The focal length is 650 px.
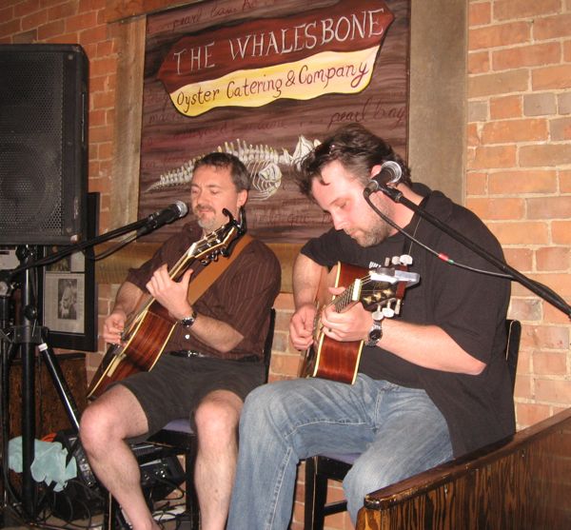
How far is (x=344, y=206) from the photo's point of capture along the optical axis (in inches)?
83.9

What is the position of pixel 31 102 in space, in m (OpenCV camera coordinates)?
(-1.07, -0.69, 2.74)

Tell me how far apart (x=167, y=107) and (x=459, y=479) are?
8.70ft

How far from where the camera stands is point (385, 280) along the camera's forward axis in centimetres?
183

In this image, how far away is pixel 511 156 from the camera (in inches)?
96.6

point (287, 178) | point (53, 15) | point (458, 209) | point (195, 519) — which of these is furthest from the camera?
point (53, 15)

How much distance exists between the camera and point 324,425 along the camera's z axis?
201 cm

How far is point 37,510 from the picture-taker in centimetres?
296

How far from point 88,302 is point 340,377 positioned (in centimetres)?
210

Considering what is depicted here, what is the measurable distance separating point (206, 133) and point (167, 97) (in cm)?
35

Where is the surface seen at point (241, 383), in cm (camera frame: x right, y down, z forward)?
(-17, 45, 245)

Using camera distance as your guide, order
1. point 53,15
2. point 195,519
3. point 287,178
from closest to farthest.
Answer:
point 195,519, point 287,178, point 53,15

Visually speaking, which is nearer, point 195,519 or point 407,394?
point 407,394

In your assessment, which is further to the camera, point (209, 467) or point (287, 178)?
point (287, 178)

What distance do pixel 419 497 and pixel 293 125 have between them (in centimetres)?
207

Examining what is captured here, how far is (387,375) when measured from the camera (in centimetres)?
209

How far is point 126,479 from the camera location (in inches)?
93.4

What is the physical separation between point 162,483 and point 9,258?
156 cm

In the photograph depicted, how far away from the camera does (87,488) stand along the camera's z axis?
9.82 feet

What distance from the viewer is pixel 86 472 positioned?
298 cm

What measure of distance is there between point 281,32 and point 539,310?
68.0 inches

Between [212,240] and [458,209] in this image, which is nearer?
[458,209]

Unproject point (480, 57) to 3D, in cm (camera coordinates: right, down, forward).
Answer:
(76, -81, 253)
